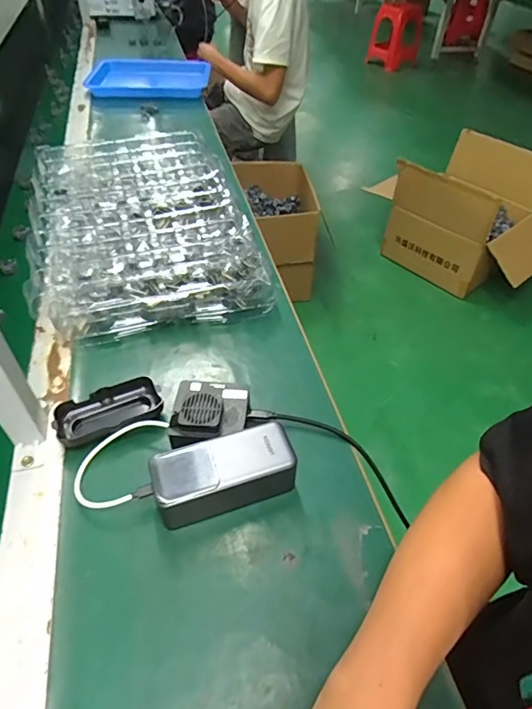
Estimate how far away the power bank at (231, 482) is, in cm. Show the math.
Endpoints: (153, 496), (293, 450)
Real size ~ 14.1 cm
Size in pixels = sqrt((293 - 153)**2 + (496 - 450)**2) = 147 px
Focal length ~ 450 px
Distance from the camera = focal length * real size / size in pixels = 450 * 14.1 / 147 = 43.2 cm
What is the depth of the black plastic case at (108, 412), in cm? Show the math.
Endpoints: (55, 430), (158, 393)
Real size ~ 12.0 cm
Size in pixels = sqrt((158 - 55)**2 + (430 - 393)**2) = 109 px
Distance from the camera = focal length * real size / size in pixels = 450 * 12.0 / 109 = 49.5 cm
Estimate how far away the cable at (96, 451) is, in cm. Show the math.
Endpoints: (77, 502), (168, 424)
Real size ~ 12.0 cm
Size in pixels = sqrt((168 - 77)**2 + (502 - 424)**2) = 120 px
Distance from the camera = focal length * real size / size in pixels = 450 * 12.0 / 120 = 45.0 cm
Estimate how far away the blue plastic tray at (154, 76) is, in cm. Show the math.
Endpoints: (84, 79), (209, 78)
Real size ~ 34.4 cm
Size in pixels = sqrt((209 - 84)**2 + (79 - 78)**2) = 125 px
Distance from the camera = focal length * real size / size in pixels = 450 * 34.4 / 125 = 123.8 cm
